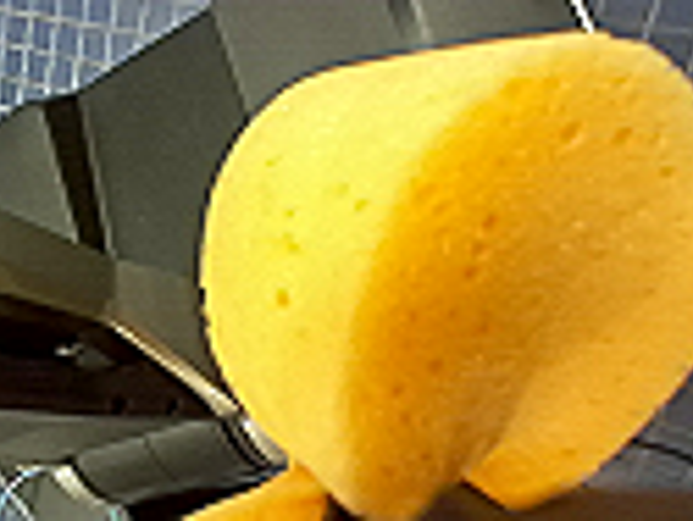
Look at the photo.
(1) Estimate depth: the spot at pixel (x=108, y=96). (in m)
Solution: Around 0.462 metres.
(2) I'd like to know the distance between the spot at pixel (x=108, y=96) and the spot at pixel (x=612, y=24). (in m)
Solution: I'd say 0.543 metres.
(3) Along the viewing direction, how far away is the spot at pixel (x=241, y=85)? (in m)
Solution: I'd say 0.382 metres.
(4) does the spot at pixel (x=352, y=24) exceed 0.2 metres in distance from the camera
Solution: yes
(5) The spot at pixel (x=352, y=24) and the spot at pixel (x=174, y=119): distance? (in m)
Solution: Best guess: 0.184 metres.
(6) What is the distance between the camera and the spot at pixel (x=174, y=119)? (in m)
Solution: Looks like 0.433 metres.
